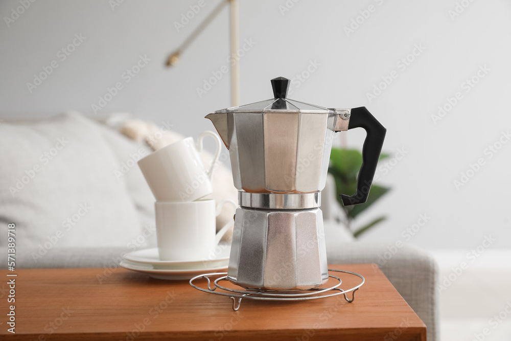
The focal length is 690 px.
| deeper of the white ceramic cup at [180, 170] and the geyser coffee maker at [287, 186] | The white ceramic cup |
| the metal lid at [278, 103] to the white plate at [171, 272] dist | 0.24 m |
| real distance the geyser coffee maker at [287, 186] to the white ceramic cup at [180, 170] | 0.17 m |
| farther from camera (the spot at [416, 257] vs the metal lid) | The spot at [416, 257] |
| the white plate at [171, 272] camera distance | 0.80 m |
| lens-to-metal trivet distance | 0.71 m |
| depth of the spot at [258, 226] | 0.70 m |
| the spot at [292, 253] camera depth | 0.70 m |
